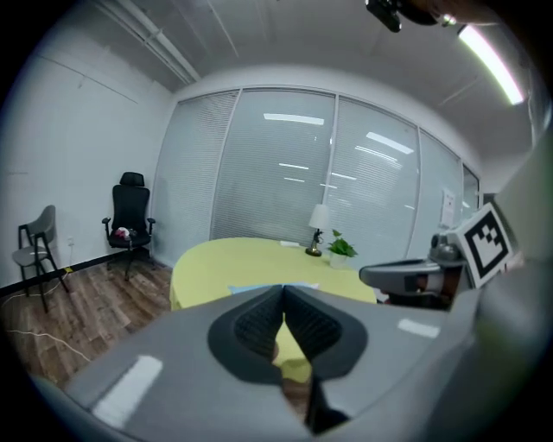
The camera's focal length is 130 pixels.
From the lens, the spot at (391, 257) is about 109 cm away.
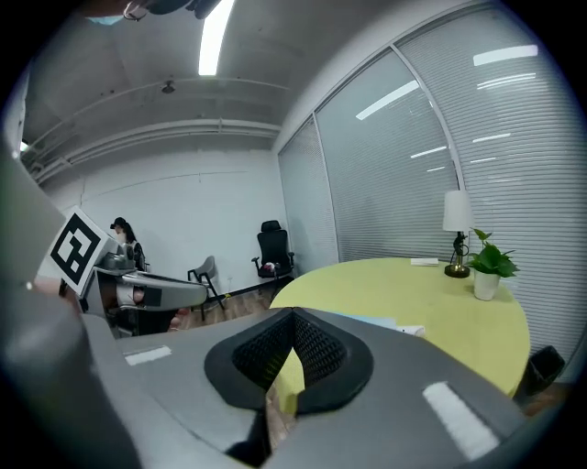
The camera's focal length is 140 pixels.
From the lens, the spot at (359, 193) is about 110 cm away.
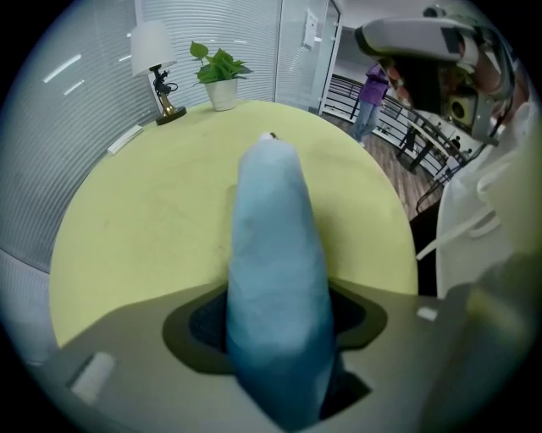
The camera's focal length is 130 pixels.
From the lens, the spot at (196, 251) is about 12 cm away.
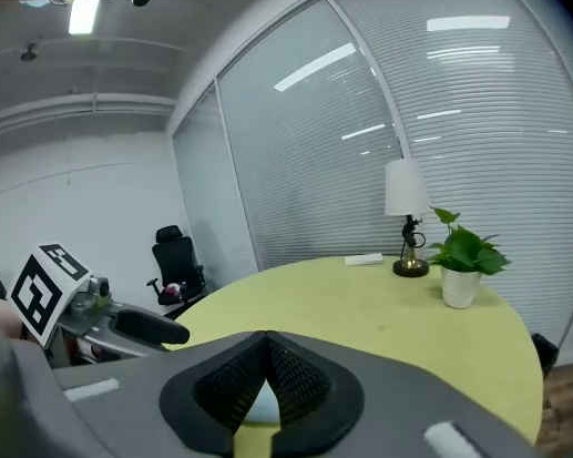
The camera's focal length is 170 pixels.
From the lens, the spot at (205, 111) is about 134 cm away.
